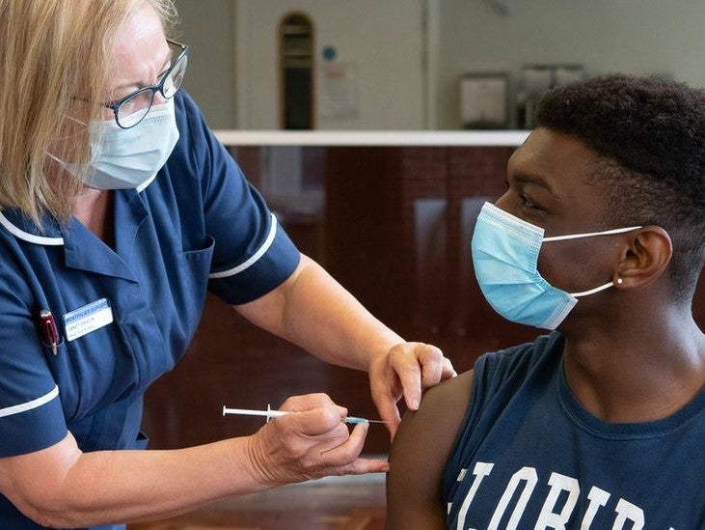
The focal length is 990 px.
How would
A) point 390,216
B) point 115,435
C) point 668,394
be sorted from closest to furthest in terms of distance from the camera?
point 668,394
point 115,435
point 390,216

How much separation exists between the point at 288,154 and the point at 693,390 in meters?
2.33

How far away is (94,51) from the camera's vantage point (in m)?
1.37

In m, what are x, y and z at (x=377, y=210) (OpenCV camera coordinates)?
(0.09, -0.19, 3.48)

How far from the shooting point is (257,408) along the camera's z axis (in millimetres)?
3578

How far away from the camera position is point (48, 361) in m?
1.46

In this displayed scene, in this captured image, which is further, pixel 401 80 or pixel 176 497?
pixel 401 80

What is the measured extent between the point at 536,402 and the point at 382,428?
2.14 m

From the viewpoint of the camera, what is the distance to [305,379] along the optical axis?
11.7ft

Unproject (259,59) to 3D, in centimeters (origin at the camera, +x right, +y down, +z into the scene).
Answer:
(-57, -126, 605)

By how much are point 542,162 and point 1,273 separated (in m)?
0.76

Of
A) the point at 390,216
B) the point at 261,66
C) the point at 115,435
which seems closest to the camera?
the point at 115,435

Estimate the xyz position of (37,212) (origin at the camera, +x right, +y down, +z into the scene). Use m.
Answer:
(-0.45, -0.08, 1.42)

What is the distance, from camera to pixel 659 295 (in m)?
1.27

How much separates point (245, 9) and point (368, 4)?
0.76 metres

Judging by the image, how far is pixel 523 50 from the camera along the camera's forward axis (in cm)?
615

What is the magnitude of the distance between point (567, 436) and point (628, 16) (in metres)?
5.35

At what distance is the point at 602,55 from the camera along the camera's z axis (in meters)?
6.16

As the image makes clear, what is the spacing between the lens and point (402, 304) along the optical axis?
3539 millimetres

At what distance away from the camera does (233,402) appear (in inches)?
140

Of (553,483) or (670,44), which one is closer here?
(553,483)

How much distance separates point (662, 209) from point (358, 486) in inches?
101

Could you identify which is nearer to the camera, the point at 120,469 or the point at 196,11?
the point at 120,469
